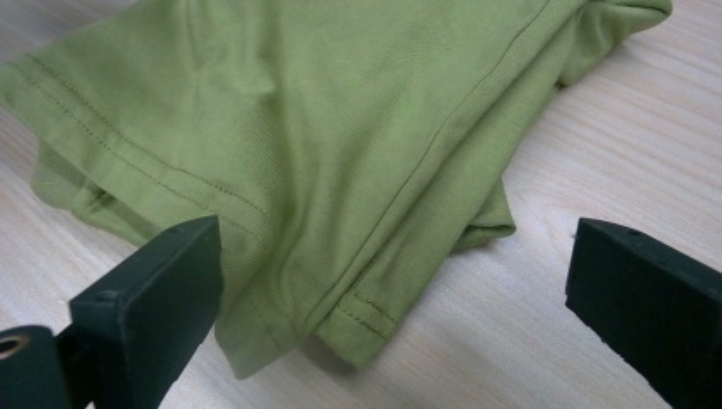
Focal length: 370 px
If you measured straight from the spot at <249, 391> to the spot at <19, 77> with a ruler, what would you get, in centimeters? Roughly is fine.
14cm

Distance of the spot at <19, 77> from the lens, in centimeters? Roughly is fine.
13cm

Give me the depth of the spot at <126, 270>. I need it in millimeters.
62mm

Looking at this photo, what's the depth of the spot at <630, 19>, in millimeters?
160mm

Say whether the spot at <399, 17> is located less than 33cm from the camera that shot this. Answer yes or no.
yes

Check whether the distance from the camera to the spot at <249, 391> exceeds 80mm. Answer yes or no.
yes

